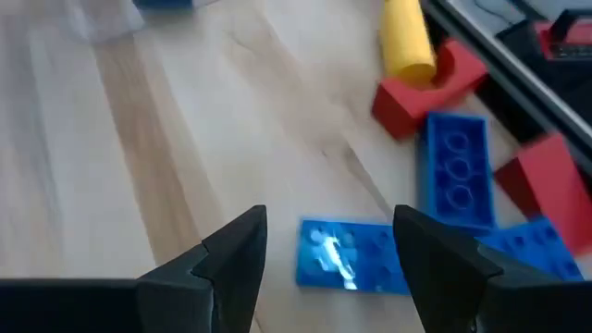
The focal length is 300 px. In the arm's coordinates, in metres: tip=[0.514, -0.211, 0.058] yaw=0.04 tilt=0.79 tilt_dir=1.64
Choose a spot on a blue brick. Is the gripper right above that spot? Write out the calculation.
Blue brick: at (529, 241)
Where the gripper would land: (324, 240)
Gap right in the image ≈ 0.098 m
Gap up in the image ≈ -0.001 m
Image right, in the arm's axes = (cos(yaw), sin(yaw)) = (cos(0.04), sin(0.04)) = (0.999, 0.040)
Image up, in the arm's axes = (-sin(yaw), cos(yaw)) = (-0.040, 0.999)
Move = gap right × image right + gap up × image up = 0.098 × (0.999, 0.040) + (-0.001) × (-0.040, 0.999) = (0.098, 0.003) m
Goal = tip + move = (0.514, -0.211) + (0.098, 0.003) = (0.612, -0.208) m
Distance to move = √(0.098² + 0.003²) = 0.098 m
Lined up (within 0.02 m)? 0.098 ≥ 0.02, so no
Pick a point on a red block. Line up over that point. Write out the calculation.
Red block: at (403, 102)
Where the gripper would land: (324, 240)
Gap right in the image ≈ 0.046 m
Gap up in the image ≈ 0.073 m
Image right, in the arm's axes = (cos(yaw), sin(yaw)) = (cos(0.04), sin(0.04)) = (0.999, 0.040)
Image up, in the arm's axes = (-sin(yaw), cos(yaw)) = (-0.040, 0.999)
Move = gap right × image right + gap up × image up = 0.046 × (0.999, 0.040) + 0.073 × (-0.040, 0.999) = (0.043, 0.075) m
Goal = tip + move = (0.514, -0.211) + (0.043, 0.075) = (0.557, -0.136) m
Distance to move = √(0.043² + 0.075²) = 0.086 m
Already lined up (within 0.02 m)? 0.086 ≥ 0.02, so no
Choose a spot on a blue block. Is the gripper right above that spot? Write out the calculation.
Blue block: at (348, 258)
Where the gripper would land: (324, 240)
Gap right in the image ≈ 0.012 m
Gap up in the image ≈ -0.008 m
Image right, in the arm's axes = (cos(yaw), sin(yaw)) = (cos(0.04), sin(0.04)) = (0.999, 0.040)
Image up, in the arm's axes = (-sin(yaw), cos(yaw)) = (-0.040, 0.999)
Move = gap right × image right + gap up × image up = 0.012 × (0.999, 0.040) + (-0.008) × (-0.040, 0.999) = (0.012, -0.008) m
Goal = tip + move = (0.514, -0.211) + (0.012, -0.008) = (0.526, -0.219) m
Distance to move = √(0.012² + (-0.008)²) = 0.014 m
Lined up (within 0.02 m)? 0.014 < 0.02, so yes
